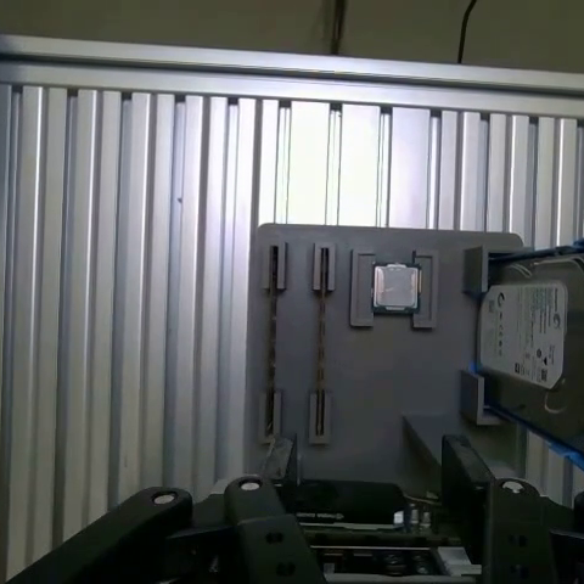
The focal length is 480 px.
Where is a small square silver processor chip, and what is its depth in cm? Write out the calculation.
Pixel: (396, 280)
Opposite edges: (396, 263), (396, 312)
Apparent size = 312 − 263 = 49 px
Physical size ≈ 3.6 cm
Distance from the camera = focal length × physical size / apparent size = 480 × 3.6 / 49 = 35.3 cm
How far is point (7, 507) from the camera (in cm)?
35.4
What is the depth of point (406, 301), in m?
0.356
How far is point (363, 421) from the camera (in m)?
0.366
